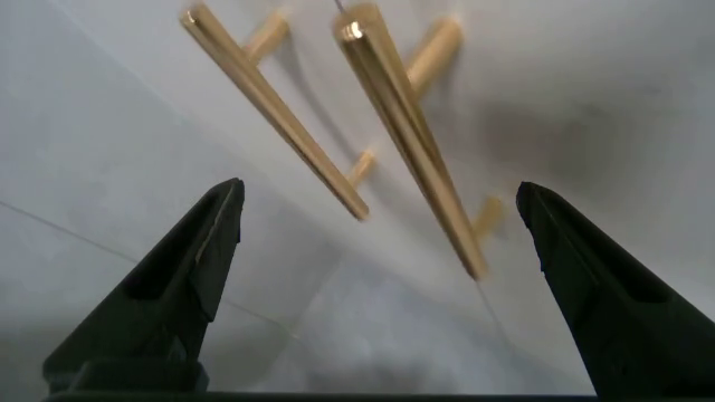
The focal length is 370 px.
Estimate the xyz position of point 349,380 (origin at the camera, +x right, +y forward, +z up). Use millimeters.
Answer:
(-15, 775, -385)

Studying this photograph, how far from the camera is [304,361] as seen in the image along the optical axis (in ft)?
2.764

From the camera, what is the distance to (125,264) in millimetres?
506

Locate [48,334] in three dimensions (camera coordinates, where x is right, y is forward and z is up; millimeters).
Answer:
(-409, 481, -180)

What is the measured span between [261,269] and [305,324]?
24.3 centimetres

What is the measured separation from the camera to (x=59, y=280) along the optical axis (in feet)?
1.512

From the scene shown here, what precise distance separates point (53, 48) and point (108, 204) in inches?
7.25

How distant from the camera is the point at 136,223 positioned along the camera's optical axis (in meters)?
0.491

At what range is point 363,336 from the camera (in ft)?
2.631

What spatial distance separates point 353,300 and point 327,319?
3.06 inches

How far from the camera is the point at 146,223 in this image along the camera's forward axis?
1.641 ft

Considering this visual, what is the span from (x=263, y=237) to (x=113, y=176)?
0.279m

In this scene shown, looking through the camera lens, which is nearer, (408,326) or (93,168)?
(93,168)

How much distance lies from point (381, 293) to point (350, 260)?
0.116m

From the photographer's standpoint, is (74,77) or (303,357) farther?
(303,357)

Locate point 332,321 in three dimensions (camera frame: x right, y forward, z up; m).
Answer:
(-0.056, 0.853, -0.284)

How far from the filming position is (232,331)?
2.421ft

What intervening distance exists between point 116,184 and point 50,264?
0.409 feet

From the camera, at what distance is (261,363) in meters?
0.827

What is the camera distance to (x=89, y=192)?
17.27 inches

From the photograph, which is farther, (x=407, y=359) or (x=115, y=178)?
(x=407, y=359)
